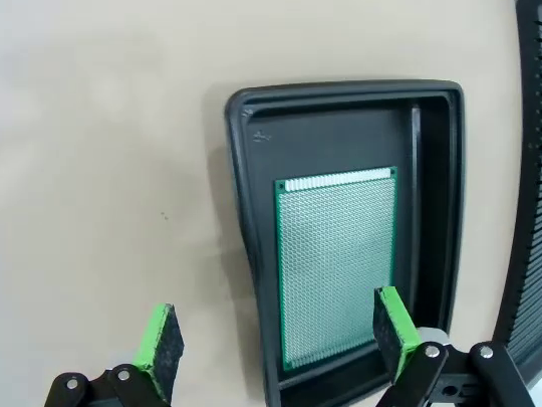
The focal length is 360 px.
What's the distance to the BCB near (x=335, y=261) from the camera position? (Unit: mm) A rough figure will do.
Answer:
203
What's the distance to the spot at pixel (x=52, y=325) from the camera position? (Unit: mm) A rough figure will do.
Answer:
146
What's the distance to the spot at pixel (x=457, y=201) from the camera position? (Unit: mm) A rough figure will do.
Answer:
197
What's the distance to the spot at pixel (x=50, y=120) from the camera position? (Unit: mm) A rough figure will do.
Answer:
130
